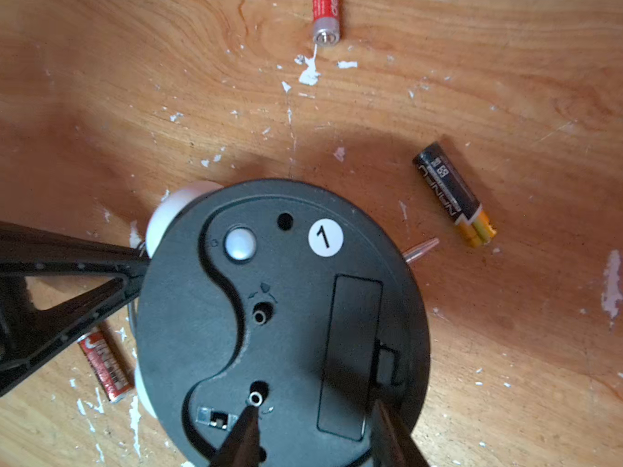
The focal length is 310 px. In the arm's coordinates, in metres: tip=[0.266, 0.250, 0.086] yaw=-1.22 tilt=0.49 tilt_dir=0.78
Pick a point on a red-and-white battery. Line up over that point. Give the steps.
Red-and-white battery: at (329, 25)
Spot straight below the gripper: (332, 390)
Gap right in the image ≈ -0.010 m
Gap up in the image ≈ 0.151 m
Image right, in the arm's axes = (cos(yaw), sin(yaw)) = (cos(-1.22), sin(-1.22)) = (0.344, -0.939)
Image up, in the arm's axes = (-sin(yaw), cos(yaw)) = (0.939, 0.344)
Move = gap right × image right + gap up × image up = -0.010 × (0.344, -0.939) + 0.151 × (0.939, 0.344) = (0.138, 0.061) m
Target = tip + move = (0.266, 0.250) + (0.138, 0.061) = (0.404, 0.311) m
Length of the move = √(0.138² + 0.061²) = 0.151 m
Already lined up (within 0.02 m)? 0.151 ≥ 0.02, so no
